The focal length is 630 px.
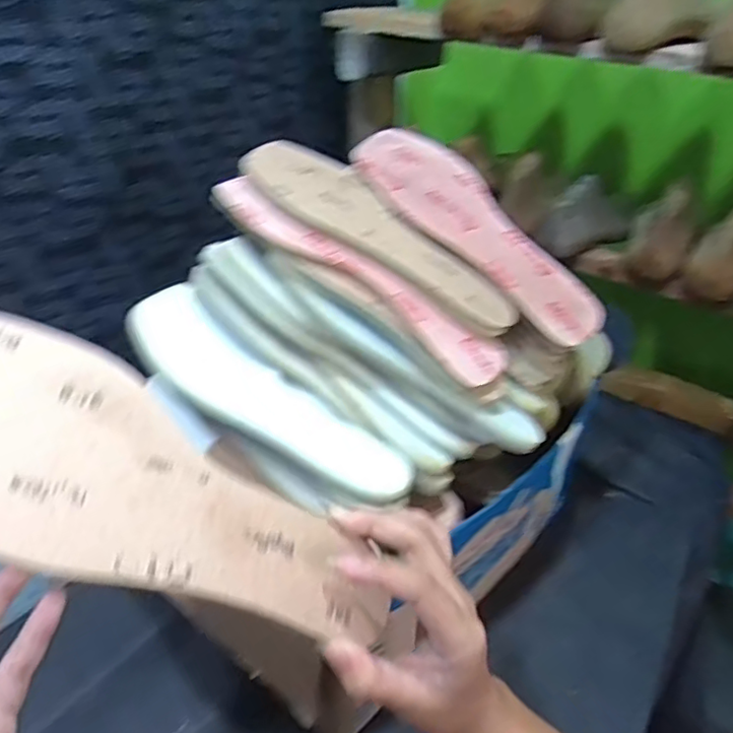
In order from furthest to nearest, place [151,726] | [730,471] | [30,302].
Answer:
[730,471]
[30,302]
[151,726]

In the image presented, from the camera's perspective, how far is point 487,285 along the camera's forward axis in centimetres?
46.3

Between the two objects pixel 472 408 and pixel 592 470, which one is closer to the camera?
pixel 472 408

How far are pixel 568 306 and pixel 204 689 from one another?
42.9cm

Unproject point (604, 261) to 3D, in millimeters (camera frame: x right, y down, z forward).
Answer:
(265, -117, 703)

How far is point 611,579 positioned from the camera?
23.95 inches

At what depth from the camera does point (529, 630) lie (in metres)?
0.548

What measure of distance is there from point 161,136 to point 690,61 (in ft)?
1.764

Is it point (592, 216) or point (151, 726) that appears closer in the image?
point (151, 726)

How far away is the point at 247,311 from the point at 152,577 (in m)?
0.244

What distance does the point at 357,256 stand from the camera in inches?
17.55

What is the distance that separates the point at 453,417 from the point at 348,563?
195 mm

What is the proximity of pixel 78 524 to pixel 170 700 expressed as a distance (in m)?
0.351

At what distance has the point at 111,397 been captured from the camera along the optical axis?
0.872 ft

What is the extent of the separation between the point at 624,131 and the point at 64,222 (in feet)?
2.713

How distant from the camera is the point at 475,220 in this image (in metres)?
0.491

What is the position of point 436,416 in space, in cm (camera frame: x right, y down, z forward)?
(5.0, 3.6, 45.7)

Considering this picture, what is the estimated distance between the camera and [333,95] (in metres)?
0.865

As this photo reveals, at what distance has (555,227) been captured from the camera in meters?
0.693

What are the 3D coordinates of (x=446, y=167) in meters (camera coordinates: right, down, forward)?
(0.065, -0.164, 0.518)

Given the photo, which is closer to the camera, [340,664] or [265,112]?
[340,664]

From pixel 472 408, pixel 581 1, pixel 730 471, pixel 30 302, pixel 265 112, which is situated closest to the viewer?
pixel 472 408

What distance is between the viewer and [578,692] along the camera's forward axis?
20.02 inches
